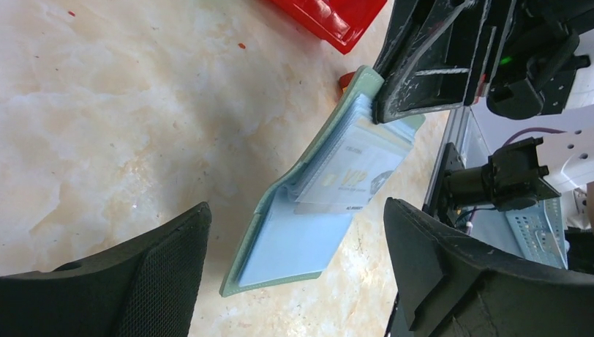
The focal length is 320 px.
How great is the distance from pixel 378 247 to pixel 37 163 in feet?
1.045

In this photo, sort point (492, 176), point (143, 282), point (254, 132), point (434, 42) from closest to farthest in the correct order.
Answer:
point (143, 282)
point (434, 42)
point (254, 132)
point (492, 176)

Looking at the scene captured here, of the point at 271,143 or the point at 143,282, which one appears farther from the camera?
the point at 271,143

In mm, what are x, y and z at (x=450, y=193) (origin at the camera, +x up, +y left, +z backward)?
(-41, -249, -507)

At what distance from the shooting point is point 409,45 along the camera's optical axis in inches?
6.95

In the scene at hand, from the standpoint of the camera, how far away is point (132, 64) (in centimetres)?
20.2

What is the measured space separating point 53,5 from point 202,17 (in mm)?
97

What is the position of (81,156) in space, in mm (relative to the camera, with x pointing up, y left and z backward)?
(7, 118, -173)

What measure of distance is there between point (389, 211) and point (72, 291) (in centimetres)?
11.1

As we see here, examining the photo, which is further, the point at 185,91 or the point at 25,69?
the point at 185,91

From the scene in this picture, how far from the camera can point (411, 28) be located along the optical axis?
0.605 ft

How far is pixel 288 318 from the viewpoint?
0.254 metres

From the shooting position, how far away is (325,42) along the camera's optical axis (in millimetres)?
362

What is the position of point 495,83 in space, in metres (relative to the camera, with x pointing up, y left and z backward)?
(0.077, -0.179, -0.278)

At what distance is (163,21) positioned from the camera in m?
0.222

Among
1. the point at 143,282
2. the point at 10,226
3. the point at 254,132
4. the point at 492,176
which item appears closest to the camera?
the point at 143,282

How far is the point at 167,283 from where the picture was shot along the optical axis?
0.306 ft

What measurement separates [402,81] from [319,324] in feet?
0.707

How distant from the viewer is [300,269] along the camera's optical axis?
9.03 inches

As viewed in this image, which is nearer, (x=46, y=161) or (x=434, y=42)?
(x=46, y=161)

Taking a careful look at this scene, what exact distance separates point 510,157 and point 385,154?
345 millimetres

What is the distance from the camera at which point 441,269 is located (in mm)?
83

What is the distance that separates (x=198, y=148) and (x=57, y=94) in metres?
0.084
